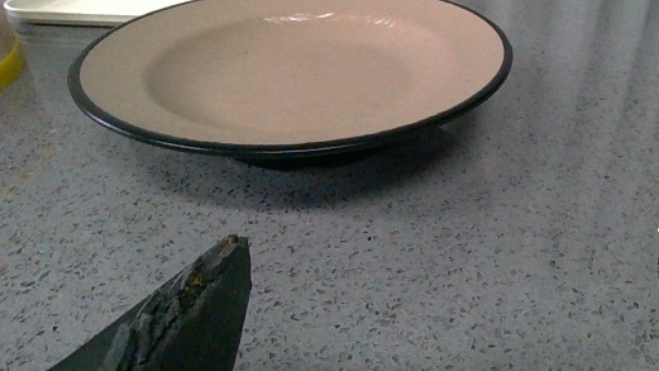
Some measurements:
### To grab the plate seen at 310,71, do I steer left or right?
left

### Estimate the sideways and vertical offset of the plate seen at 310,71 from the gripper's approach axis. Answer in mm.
left: 65 millimeters, down: 49 millimeters

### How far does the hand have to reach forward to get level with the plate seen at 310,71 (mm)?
about 210 millimeters

